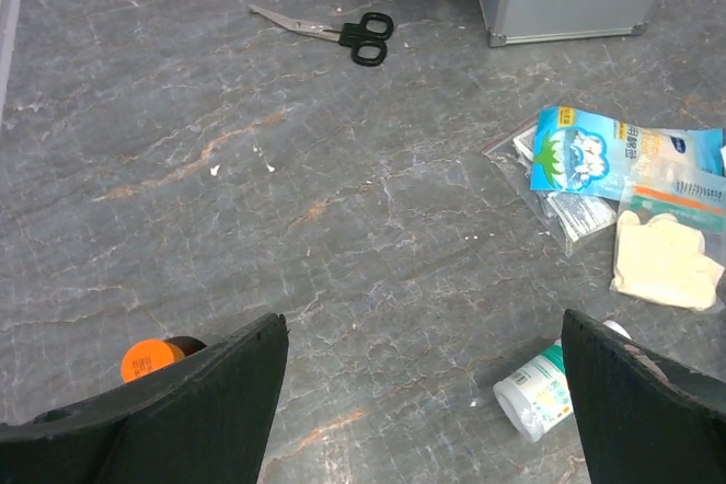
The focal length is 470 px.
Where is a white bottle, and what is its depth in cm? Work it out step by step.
Position in the image: (532, 393)
Edges: (524, 366), (562, 418)
Apparent size = √((562 - 524)² + (418 - 366)²) = 64 px
Actual size ≈ 4.1 cm
Distance from the camera = focal length × actual size / apparent size = 470 × 4.1 / 64 = 30.1 cm
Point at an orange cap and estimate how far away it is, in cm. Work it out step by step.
Position in the image: (152, 355)
Edges: (120, 368), (173, 345)
Apparent size = √((173 - 120)² + (368 - 345)²) = 58 px
Actual size ≈ 2.9 cm
Distance from the camera = focal length × actual size / apparent size = 470 × 2.9 / 58 = 23.5 cm
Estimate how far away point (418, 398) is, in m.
0.349
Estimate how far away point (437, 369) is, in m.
0.356
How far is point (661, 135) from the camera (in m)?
0.414
